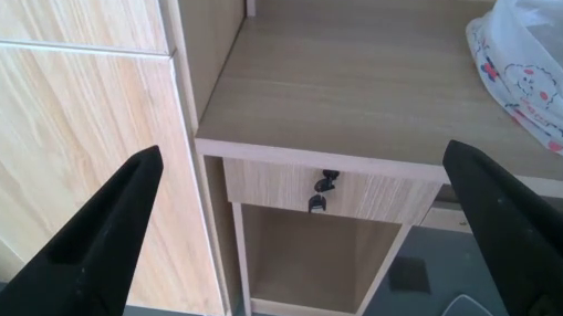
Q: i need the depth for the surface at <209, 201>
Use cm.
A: 53.8
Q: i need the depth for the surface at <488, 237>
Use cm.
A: 10.5
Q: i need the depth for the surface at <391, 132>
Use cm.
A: 45.0
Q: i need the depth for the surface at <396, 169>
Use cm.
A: 42.3
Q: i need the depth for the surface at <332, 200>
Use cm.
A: 49.9
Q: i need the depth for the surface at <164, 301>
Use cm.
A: 82.7
